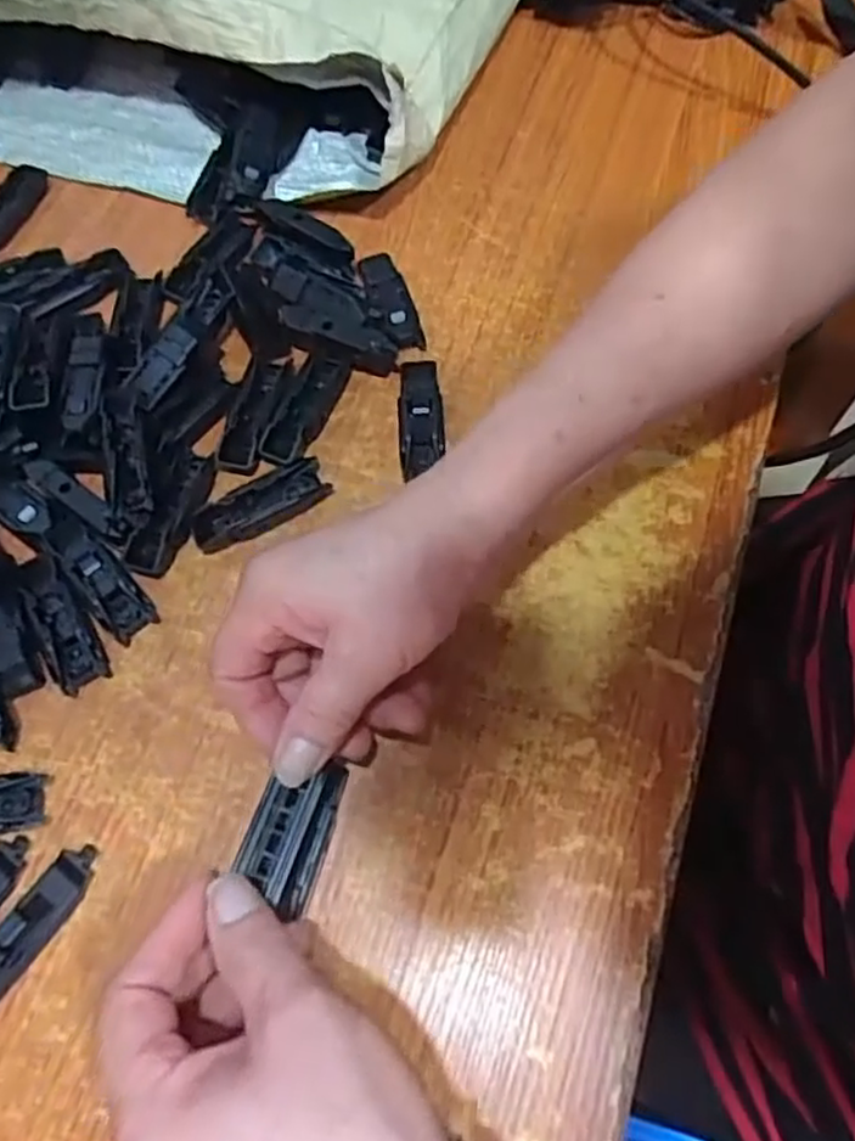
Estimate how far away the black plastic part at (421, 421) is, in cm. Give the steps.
Edges: (416, 360), (423, 473)
Actual size ~ 5.8 cm
Size in the image = sqrt((423 - 416)**2 + (473 - 360)**2) = 113 px
Focal length ~ 830 px
Depth = focal length * actual size / size in the image = 830 * 5.8 / 113 = 42.6 cm
